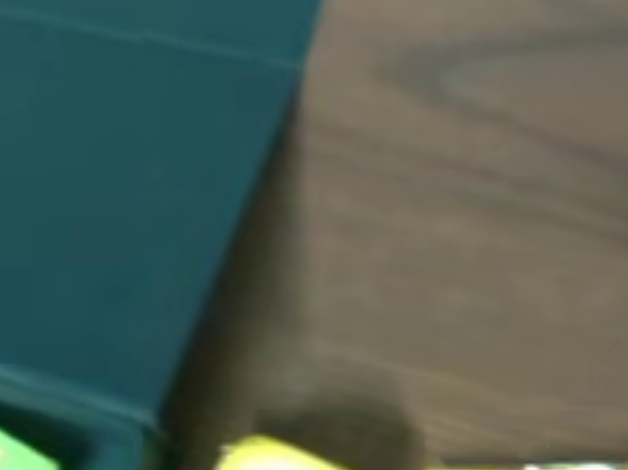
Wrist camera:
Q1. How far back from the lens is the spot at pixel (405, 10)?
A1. 0.433m.

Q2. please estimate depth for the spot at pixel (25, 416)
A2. 0.372m.

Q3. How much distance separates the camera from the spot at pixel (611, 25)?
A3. 0.430m.

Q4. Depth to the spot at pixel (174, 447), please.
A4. 0.359m.

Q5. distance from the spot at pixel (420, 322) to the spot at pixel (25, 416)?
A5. 0.158m.

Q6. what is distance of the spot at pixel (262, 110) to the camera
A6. 0.400m.

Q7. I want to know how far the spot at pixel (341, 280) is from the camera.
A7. 0.395m.

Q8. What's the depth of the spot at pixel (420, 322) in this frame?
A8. 0.389m.

